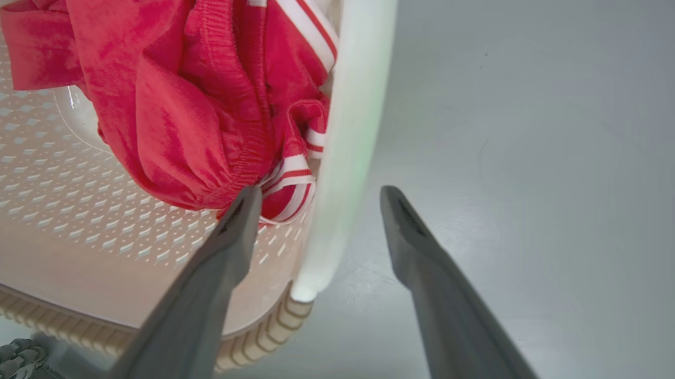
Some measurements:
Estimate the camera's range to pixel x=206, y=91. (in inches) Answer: Roughly 6.8 inches.
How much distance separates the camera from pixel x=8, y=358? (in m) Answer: Roughly 0.362 meters.
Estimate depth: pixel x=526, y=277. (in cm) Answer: Roughly 27.6 centimeters.
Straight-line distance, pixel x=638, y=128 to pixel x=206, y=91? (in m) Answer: Roughly 0.298 meters.
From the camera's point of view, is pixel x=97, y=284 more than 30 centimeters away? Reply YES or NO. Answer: NO.
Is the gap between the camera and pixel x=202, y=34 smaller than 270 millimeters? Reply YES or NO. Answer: YES.
